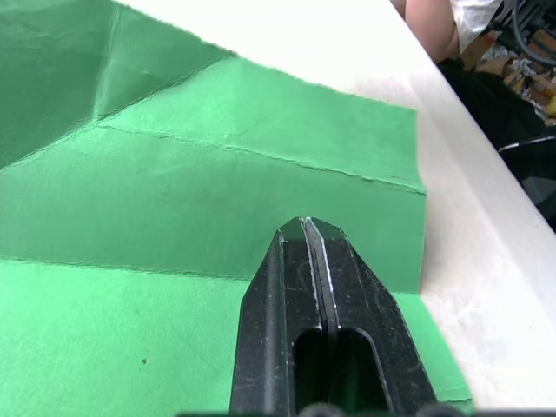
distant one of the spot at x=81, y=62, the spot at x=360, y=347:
The spot at x=81, y=62
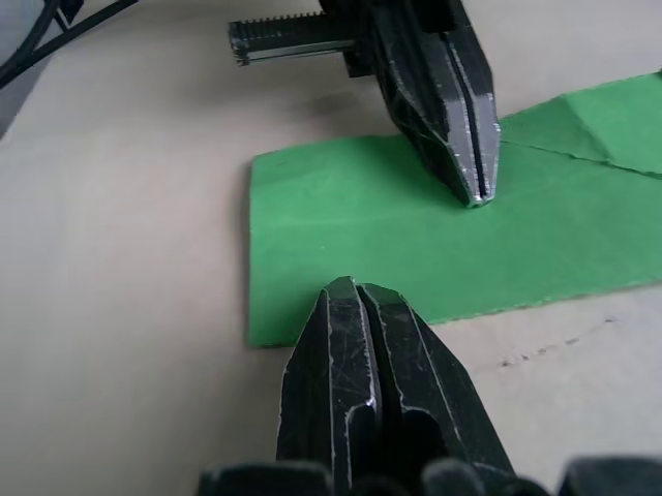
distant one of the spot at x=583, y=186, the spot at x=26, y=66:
The spot at x=26, y=66
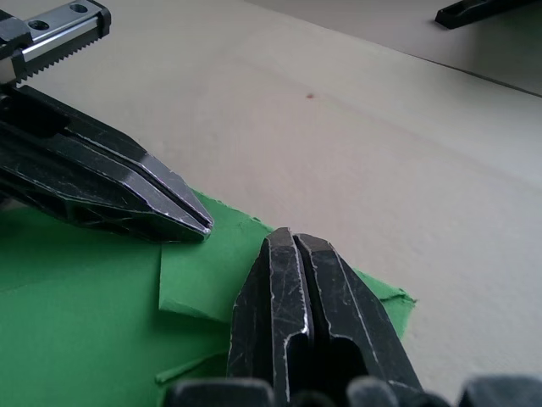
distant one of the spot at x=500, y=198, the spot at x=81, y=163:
The spot at x=500, y=198
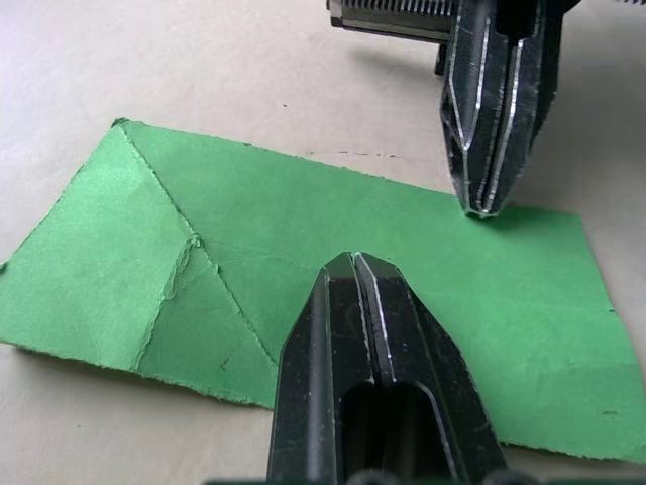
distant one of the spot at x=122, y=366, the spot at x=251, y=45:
The spot at x=251, y=45
